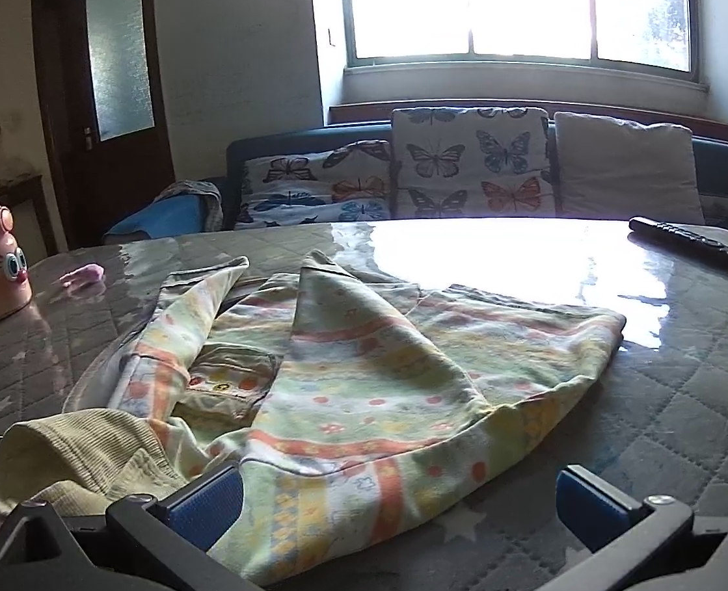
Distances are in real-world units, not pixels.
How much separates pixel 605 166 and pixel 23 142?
3032 millimetres

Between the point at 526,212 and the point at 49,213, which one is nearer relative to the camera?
the point at 526,212

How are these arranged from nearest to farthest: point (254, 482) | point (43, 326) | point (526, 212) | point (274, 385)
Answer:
point (254, 482), point (274, 385), point (43, 326), point (526, 212)

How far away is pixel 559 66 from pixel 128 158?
2410 mm

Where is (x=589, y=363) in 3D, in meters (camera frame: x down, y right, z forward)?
(0.040, 0.138, 0.273)

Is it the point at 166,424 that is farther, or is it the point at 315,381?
the point at 315,381

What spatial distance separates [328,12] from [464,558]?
2465 mm

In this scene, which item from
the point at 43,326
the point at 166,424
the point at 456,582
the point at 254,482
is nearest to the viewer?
the point at 456,582

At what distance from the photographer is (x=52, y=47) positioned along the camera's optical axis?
2111 mm

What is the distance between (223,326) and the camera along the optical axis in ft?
1.380

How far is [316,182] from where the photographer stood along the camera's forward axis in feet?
6.105

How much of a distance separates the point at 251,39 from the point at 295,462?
215.5 centimetres

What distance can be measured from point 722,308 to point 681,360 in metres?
0.128

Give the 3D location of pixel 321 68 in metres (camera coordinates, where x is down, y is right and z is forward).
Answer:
(-1.026, -0.201, 2.006)

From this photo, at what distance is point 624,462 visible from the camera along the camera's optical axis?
8.57 inches

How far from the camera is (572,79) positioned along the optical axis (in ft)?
7.485

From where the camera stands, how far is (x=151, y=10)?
6.207 ft

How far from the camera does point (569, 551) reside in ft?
0.574

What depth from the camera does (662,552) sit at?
6.2 cm

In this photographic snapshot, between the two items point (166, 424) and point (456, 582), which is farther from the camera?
point (166, 424)

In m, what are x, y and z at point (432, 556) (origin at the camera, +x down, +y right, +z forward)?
(0.112, 0.029, 0.186)

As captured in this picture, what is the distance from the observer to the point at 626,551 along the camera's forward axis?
6.3 centimetres

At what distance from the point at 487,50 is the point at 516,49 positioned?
16.7 cm
